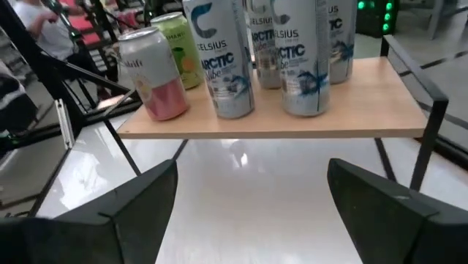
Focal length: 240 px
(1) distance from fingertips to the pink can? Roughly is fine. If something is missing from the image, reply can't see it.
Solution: 249 mm
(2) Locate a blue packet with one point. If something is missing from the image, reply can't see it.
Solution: can't see it
